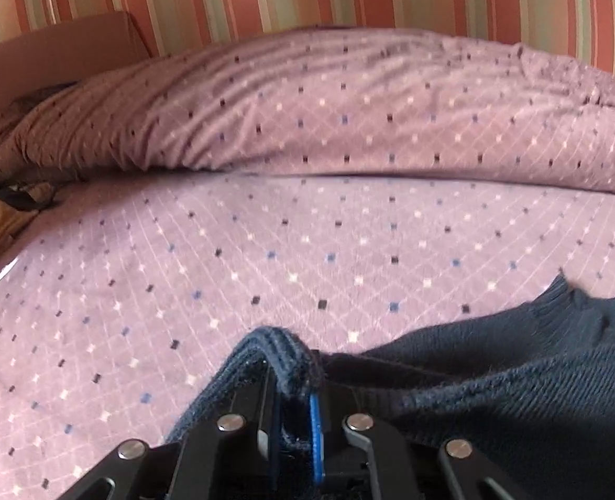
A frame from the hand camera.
the spot at (x=61, y=245) z distance from camera (cm) = 36.7
the spot at (x=454, y=113) depth (from camera) (cm) = 33.4
the spot at (x=242, y=486) depth (cm) = 5.9
distance from camera to the spot at (x=102, y=447) (cm) = 15.4
lens-to-spot at (x=375, y=378) distance (cm) = 13.9
the spot at (x=102, y=447) to the spot at (x=375, y=378) straight line (cm) = 18.4
